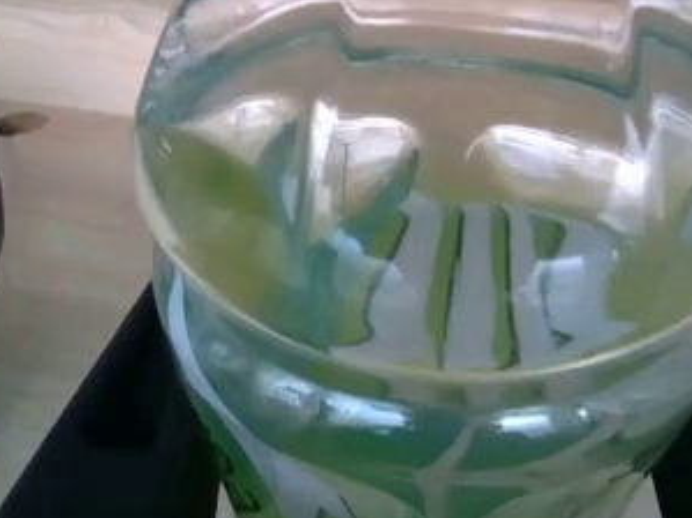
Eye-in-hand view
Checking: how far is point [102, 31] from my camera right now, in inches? 23.1 in.
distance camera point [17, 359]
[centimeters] 37.8 cm.
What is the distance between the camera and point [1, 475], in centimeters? 31.9 cm.
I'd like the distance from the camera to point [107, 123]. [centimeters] 60.6 cm.
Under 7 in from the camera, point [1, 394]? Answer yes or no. No.
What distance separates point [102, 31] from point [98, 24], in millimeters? 6 mm.
